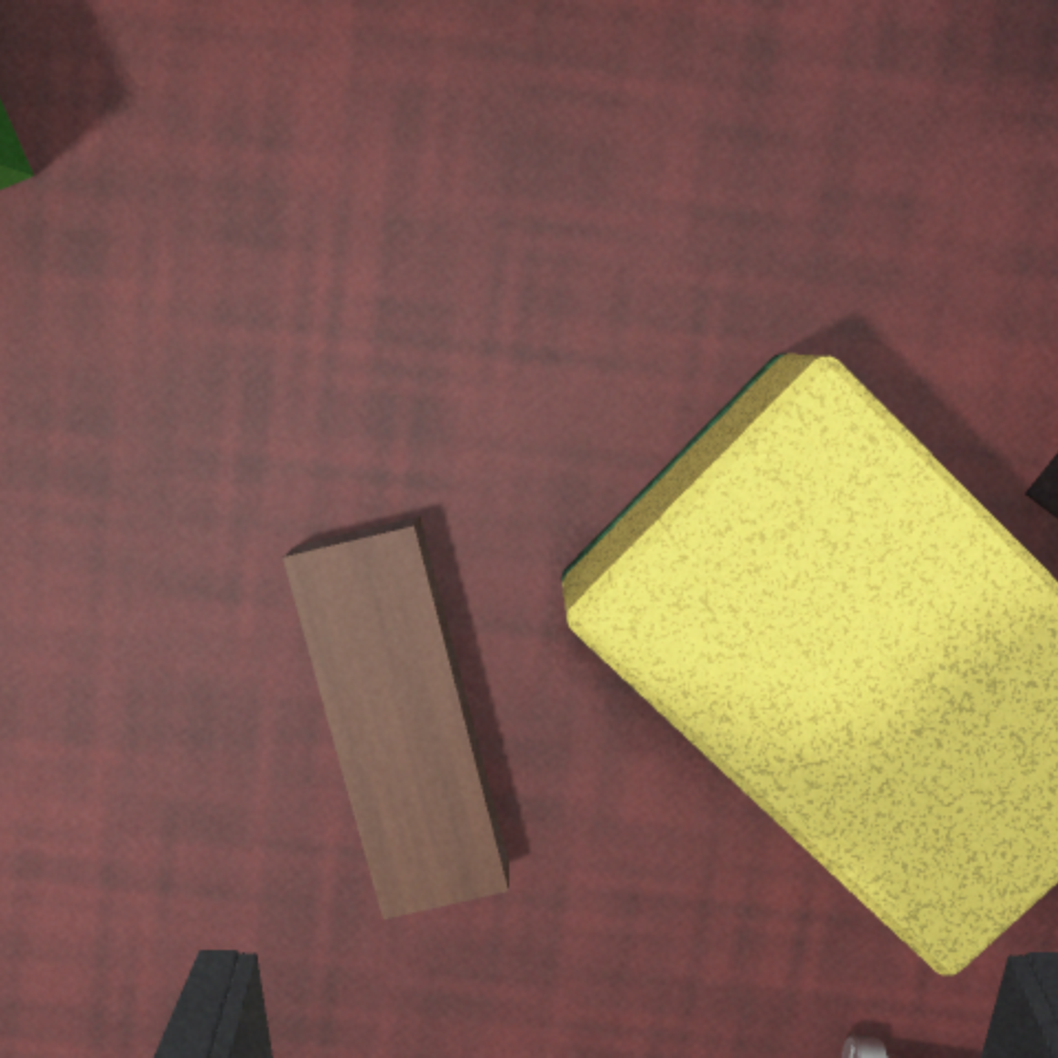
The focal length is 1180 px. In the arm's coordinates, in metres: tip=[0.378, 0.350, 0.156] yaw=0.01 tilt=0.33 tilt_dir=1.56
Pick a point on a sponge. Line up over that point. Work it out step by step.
Sponge: pixel (876, 660)
Where the gripper would land: (578, 696)
Error right in the picture ≈ 0.047 m
Error up in the picture ≈ 0.019 m
Picture right, in the arm's axes = (cos(yaw), sin(yaw)) = (cos(0.01), sin(0.01)) = (1.000, 0.010)
Picture up, in the arm's axes = (-sin(yaw), cos(yaw)) = (-0.010, 1.000)
Move = error right × picture right + error up × picture up = 0.047 × (1.000, 0.010) + 0.019 × (-0.010, 1.000) = (0.047, 0.019) m
Target = tip + move = (0.378, 0.350) + (0.047, 0.019) = (0.425, 0.369) m
Length of the move = √(0.047² + 0.019²) = 0.051 m
Lined up already (within 0.02 m)? 0.051 ≥ 0.02, so no
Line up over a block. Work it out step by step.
Block: pixel (400, 717)
Where the gripper would land: (578, 696)
Error right in the picture ≈ -0.035 m
Error up in the picture ≈ 0.000 m
Picture right, in the arm's axes = (cos(yaw), sin(yaw)) = (cos(0.01), sin(0.01)) = (1.000, 0.010)
Picture up, in the arm's axes = (-sin(yaw), cos(yaw)) = (-0.010, 1.000)
Move = error right × picture right + error up × picture up = -0.035 × (1.000, 0.010) + 0.000 × (-0.010, 1.000) = (-0.035, 0.000) m
Target = tip + move = (0.378, 0.350) + (-0.035, 0.000) = (0.343, 0.350) m
Length of the move = √((-0.035)² + 0.000²) = 0.035 m
Lined up already (within 0.02 m)? 0.035 ≥ 0.02, so no
